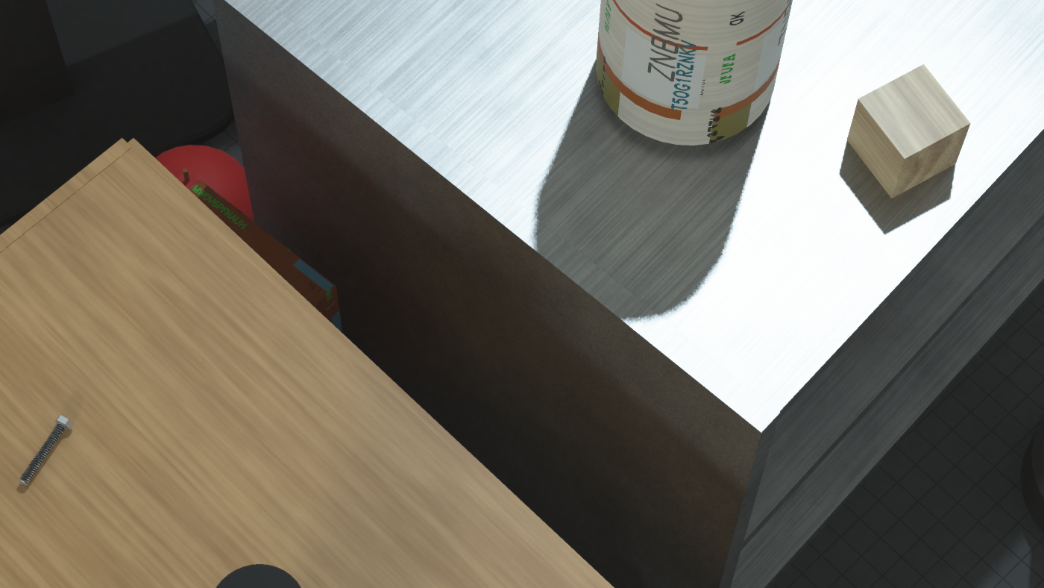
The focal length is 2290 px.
Q: Need depth of the block seen at (907, 130) from the camera. In mm, please.
A: 891 mm
Q: Give an estimate of the distance between the block seen at (907, 130) and the bolt seen at (46, 448). In mm, please.
A: 354 mm
Q: I'm checking: the bolt seen at (46, 448) further than 1300 mm from the camera? Return a boolean.
A: false
Q: Kindly provide the distance between the surface at (100, 67) and the surface at (115, 176). In mm, please.
A: 349 mm
Q: Depth to the surface at (441, 416), please. In mm, please.
A: 1139 mm
Q: I need to know: is the surface at (344, 62) over 500 mm from the camera? Return a boolean.
A: true
Q: Out of the surface at (115, 176) and the surface at (1032, 281), which is closer in?
A: the surface at (115, 176)
